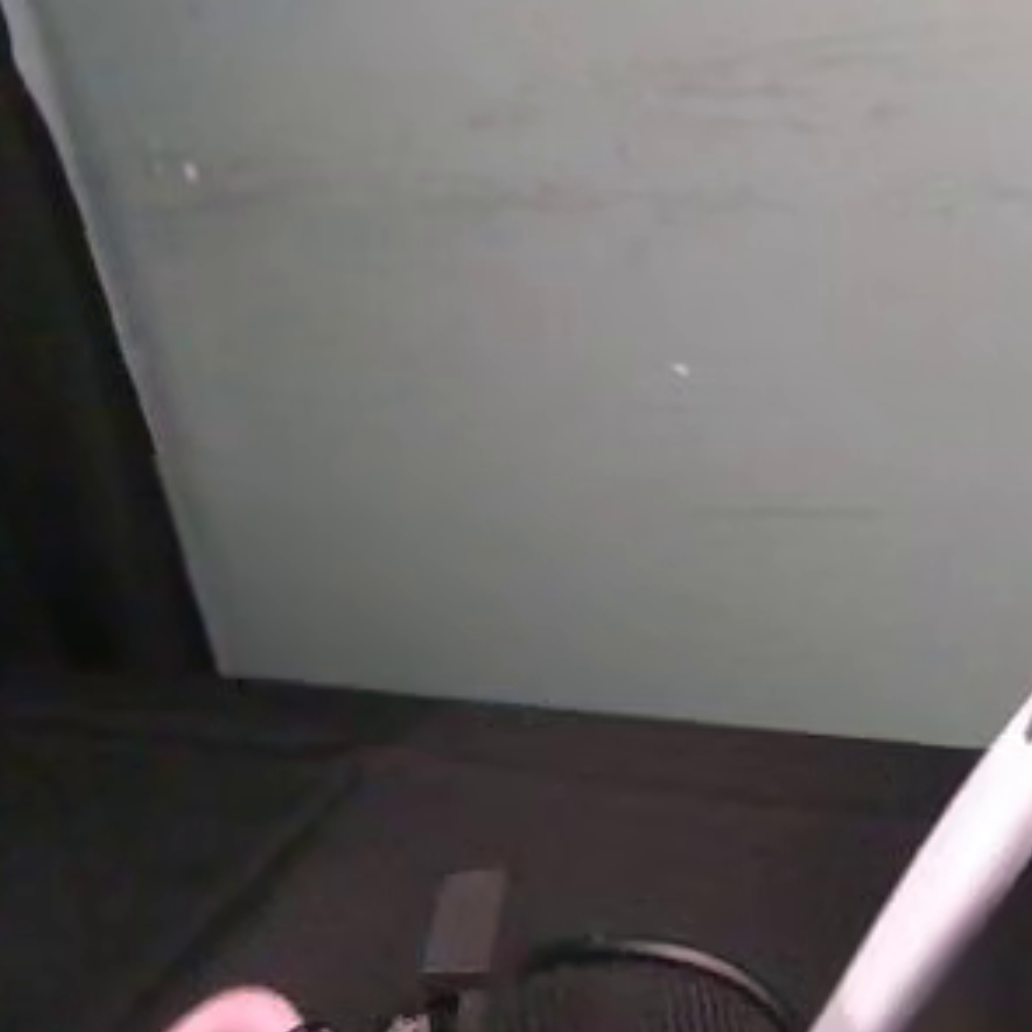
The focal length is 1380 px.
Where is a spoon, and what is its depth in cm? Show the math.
Pixel: (925, 928)
Opposite edges: (885, 904), (960, 954)
Apparent size = sqrt((960 - 885)**2 + (954 - 904)**2) = 90 px
True size ~ 1.3 cm
Depth = focal length * true size / apparent size = 1380 * 1.3 / 90 = 19.9 cm
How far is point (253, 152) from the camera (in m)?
0.864
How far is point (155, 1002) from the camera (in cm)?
41.0
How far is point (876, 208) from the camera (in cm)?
73.3
